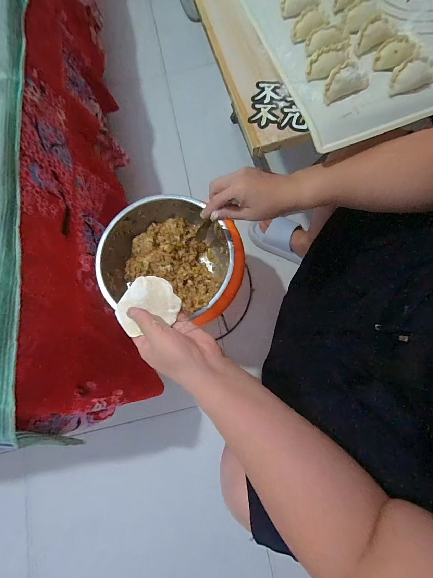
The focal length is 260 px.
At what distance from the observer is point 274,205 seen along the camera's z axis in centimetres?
34.5

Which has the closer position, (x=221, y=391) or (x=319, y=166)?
(x=221, y=391)

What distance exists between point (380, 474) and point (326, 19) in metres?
0.58

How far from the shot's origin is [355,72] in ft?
0.98

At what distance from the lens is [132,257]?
0.51m

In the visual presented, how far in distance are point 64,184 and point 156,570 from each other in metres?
1.00

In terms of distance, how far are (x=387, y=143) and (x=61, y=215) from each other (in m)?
0.55

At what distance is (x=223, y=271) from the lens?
500 millimetres

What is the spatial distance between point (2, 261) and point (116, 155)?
54.3 cm

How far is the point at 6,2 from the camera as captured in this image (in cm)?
49.1

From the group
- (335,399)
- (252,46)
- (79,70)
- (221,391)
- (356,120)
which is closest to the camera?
(221,391)

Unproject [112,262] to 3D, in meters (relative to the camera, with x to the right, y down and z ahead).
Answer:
(-0.186, -0.048, 0.482)

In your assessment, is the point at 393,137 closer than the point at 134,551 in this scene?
Yes

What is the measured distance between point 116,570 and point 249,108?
3.585 ft

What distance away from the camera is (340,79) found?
0.30 meters

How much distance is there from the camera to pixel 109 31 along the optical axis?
1.03 meters

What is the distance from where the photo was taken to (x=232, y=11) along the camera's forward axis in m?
0.35

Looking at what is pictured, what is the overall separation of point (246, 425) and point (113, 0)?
1581 millimetres

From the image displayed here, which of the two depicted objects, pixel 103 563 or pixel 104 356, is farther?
pixel 103 563

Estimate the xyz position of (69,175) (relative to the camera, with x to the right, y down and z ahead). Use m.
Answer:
(-0.311, -0.242, 0.566)

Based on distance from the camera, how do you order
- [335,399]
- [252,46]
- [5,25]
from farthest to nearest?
[5,25] > [335,399] > [252,46]

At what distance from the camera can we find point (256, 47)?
1.119 feet

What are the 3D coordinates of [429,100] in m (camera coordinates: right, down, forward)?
(0.263, -0.233, 0.306)
